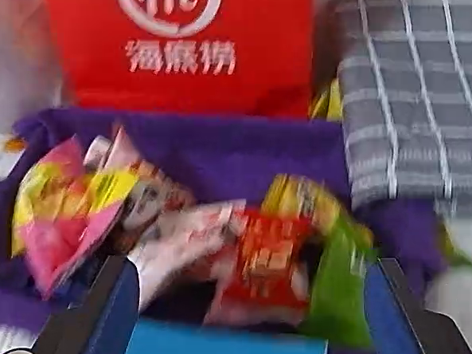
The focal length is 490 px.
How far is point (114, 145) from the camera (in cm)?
37.1
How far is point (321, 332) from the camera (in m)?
0.279
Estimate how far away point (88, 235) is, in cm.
31.5
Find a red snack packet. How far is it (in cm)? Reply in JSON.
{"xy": [266, 288], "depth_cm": 29.7}
